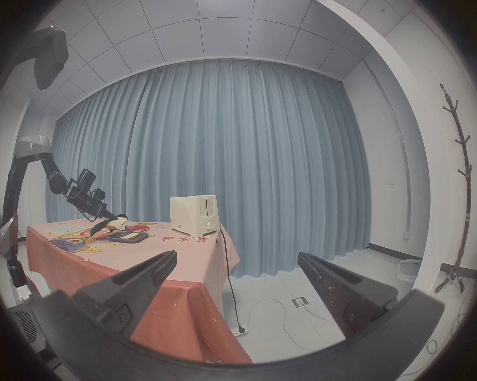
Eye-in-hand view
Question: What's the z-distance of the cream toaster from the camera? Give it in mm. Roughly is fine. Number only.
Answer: 465

